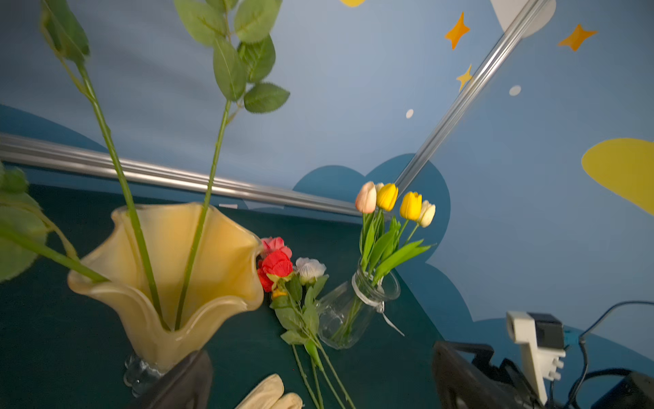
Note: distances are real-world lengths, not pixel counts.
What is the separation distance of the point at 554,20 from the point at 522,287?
2.058 feet

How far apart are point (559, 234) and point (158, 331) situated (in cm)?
78.7

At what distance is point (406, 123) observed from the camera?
70.6cm

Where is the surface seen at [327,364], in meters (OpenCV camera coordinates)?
(0.007, 0.259, 0.436)

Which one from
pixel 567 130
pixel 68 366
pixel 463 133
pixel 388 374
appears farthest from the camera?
pixel 463 133

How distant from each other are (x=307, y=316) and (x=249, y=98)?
360mm

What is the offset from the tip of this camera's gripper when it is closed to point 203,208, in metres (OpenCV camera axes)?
(-0.128, -0.060, 0.149)

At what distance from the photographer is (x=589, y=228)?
51.2 cm

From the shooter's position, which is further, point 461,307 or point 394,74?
point 461,307

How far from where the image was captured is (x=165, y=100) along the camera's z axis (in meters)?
0.425

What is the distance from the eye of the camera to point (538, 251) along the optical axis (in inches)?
22.65

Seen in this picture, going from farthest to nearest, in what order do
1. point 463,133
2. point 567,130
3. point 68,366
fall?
point 463,133 > point 567,130 > point 68,366

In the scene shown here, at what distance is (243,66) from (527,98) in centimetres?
74.0

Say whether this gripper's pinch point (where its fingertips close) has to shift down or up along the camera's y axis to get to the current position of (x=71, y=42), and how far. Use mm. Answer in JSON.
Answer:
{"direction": "up", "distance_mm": 158}

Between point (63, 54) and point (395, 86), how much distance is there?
0.616 meters

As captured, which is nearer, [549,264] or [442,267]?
[549,264]

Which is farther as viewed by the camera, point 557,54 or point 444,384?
point 557,54

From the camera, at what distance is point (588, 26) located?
1.710ft

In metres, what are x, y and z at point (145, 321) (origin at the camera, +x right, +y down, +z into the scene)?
(-0.140, 0.075, 0.180)

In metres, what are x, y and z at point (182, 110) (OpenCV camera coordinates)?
(-0.276, -0.197, 0.447)

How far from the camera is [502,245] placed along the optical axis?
632mm

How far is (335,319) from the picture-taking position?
44.5cm

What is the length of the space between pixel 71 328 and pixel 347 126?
2.068ft

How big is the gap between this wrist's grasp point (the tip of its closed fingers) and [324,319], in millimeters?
388

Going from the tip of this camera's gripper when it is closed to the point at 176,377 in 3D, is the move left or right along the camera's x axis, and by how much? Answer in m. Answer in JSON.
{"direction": "left", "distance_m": 0.045}

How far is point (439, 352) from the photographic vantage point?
8.8 centimetres

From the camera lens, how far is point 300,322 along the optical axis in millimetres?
436
